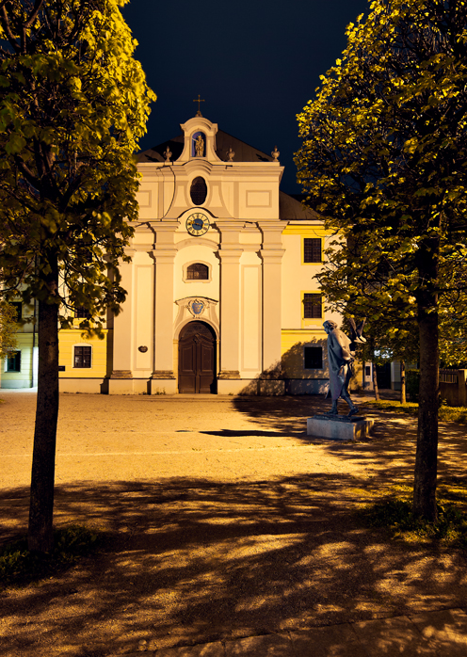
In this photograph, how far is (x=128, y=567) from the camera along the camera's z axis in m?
4.41

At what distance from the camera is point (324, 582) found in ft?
13.3

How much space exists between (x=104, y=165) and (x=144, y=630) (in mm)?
4814

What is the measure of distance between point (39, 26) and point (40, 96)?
1.03 meters

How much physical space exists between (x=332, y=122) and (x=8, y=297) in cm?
572

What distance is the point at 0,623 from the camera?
348 centimetres

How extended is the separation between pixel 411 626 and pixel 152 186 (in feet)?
90.0

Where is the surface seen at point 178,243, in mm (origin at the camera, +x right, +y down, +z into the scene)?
(-3528, -5459, 26951)

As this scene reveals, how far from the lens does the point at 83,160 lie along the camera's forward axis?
5.58m

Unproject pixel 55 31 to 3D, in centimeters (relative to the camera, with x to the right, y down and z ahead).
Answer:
(-209, -348, 497)

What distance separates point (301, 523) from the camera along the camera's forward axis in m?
5.57

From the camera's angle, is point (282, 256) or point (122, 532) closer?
point (122, 532)

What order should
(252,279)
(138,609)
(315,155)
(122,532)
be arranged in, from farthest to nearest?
(252,279) > (315,155) > (122,532) > (138,609)

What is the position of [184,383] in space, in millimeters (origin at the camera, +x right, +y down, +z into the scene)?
(-3117, 3473, 26426)

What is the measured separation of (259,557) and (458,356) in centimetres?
1170

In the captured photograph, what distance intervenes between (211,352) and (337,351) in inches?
597

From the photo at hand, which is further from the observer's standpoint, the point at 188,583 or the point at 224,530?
the point at 224,530

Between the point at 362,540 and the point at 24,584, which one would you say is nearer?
the point at 24,584

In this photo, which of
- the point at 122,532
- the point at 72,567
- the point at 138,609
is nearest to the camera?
the point at 138,609

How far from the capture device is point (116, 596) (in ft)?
12.7

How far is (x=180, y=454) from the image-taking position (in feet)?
32.6

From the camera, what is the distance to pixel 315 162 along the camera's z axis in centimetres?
707

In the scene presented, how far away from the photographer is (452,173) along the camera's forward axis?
511cm
